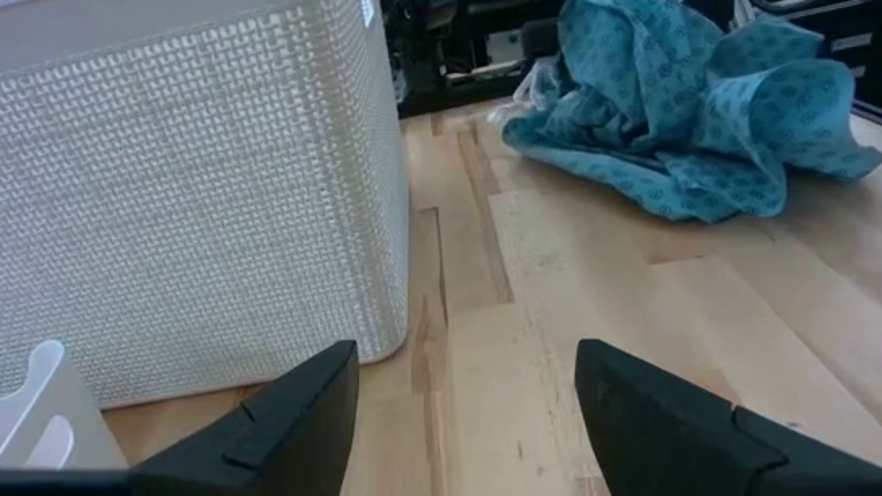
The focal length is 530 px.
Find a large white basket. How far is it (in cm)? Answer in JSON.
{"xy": [151, 181], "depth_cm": 25.3}
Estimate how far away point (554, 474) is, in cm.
23.0
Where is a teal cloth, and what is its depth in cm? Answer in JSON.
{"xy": [689, 108], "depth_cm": 38.1}
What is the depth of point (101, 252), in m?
0.274
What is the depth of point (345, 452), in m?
0.093
